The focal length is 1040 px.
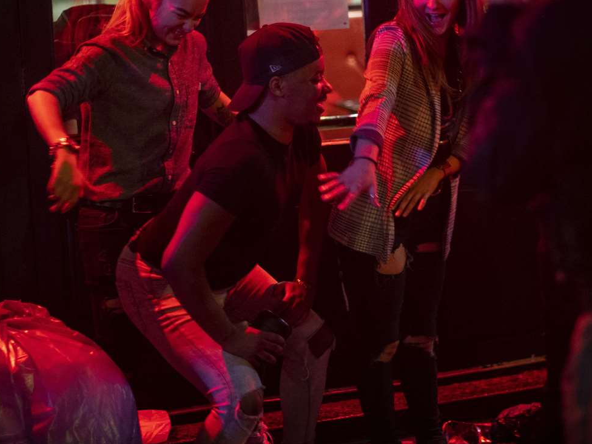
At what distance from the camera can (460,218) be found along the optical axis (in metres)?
5.18

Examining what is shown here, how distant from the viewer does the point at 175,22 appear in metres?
4.07

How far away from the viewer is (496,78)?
1.97 metres

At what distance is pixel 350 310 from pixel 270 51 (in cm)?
115

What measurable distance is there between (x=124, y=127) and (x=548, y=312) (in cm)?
197

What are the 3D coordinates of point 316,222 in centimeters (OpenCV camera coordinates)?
(8, 0, 393)

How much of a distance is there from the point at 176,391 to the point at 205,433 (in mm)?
1278

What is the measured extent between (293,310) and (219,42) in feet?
5.35

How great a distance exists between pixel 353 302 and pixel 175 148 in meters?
0.96

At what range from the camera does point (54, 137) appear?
3609mm

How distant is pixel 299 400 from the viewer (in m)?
3.99

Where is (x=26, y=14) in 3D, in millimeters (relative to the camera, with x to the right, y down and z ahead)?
(-1194, -919, 4619)

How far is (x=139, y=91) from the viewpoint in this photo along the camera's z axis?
162 inches

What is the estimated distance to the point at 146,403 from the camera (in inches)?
189

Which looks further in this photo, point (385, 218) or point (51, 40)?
point (51, 40)

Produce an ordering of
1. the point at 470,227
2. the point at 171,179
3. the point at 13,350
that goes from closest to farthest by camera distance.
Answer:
the point at 13,350, the point at 171,179, the point at 470,227

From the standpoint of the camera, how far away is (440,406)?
488 cm

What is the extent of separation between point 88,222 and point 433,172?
1.40 metres

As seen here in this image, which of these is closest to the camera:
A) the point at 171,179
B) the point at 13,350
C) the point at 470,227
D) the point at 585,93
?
the point at 585,93

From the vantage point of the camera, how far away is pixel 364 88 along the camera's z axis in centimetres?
397

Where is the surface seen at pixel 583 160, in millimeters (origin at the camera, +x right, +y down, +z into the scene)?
(494, -106, 1787)

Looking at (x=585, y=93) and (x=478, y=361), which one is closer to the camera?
(x=585, y=93)
